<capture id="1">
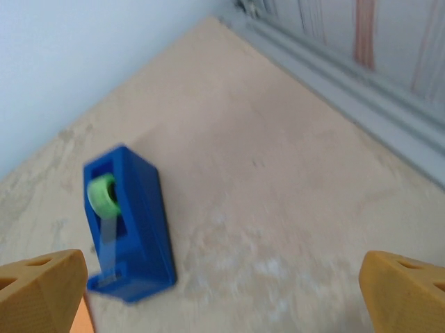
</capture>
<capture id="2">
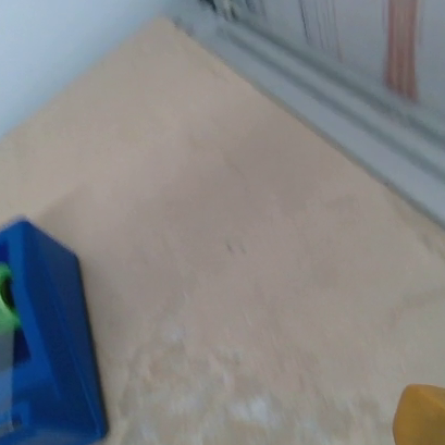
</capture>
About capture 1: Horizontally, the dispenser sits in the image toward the left.
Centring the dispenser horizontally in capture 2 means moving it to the right.
